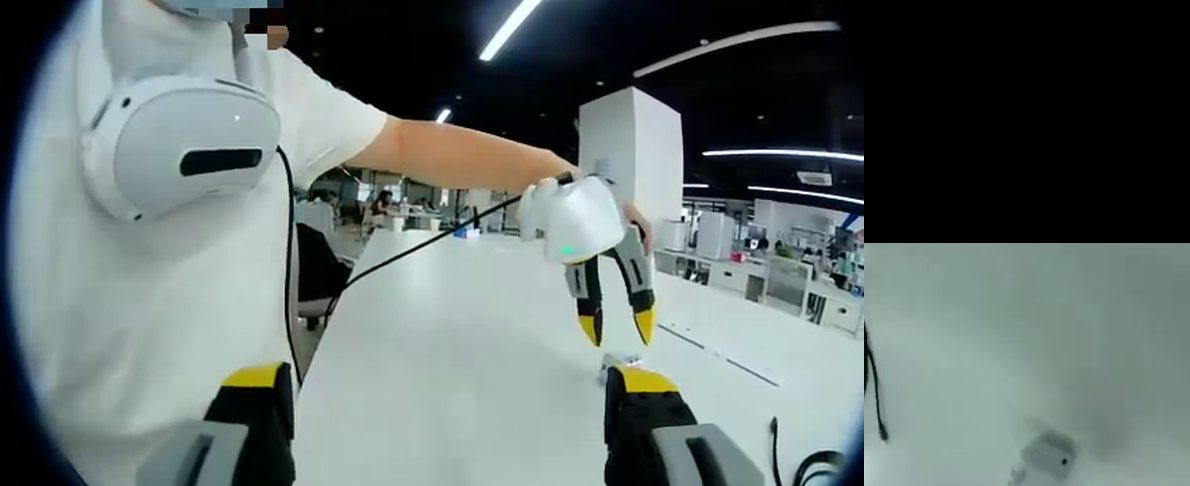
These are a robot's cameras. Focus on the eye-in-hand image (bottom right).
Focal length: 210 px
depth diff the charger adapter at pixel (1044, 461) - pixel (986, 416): -5 centimetres
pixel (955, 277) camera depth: 18 centimetres
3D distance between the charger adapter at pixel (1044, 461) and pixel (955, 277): 17 centimetres
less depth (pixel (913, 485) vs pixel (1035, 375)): pixel (1035, 375)
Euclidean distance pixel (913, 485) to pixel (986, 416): 18 centimetres
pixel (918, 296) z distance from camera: 20 centimetres
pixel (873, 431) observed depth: 26 centimetres
